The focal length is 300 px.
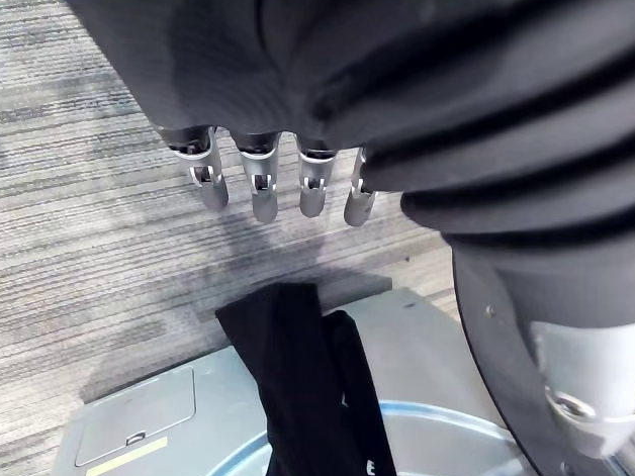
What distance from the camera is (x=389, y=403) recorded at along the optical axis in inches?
13.02

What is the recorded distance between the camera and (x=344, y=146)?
0.260ft

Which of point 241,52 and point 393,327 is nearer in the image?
point 241,52

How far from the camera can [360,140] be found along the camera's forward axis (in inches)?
2.86

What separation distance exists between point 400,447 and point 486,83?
0.35 meters

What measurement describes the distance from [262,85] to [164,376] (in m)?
0.48

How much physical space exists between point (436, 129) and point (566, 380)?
0.09 meters

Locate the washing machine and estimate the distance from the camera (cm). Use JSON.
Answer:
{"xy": [148, 430], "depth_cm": 35.6}

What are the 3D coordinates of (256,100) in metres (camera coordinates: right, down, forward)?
(-0.014, -0.032, 0.073)

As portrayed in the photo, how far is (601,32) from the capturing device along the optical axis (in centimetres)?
3.7

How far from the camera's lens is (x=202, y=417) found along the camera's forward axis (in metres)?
0.35

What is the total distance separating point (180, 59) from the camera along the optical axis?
6.4cm

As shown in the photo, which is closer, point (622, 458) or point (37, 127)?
point (622, 458)

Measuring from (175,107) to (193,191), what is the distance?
388mm

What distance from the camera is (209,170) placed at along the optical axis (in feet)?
0.46

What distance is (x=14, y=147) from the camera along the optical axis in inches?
14.83

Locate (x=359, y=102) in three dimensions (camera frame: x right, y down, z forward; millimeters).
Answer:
(8, -26, 61)

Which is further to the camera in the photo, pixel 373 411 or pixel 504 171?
pixel 373 411
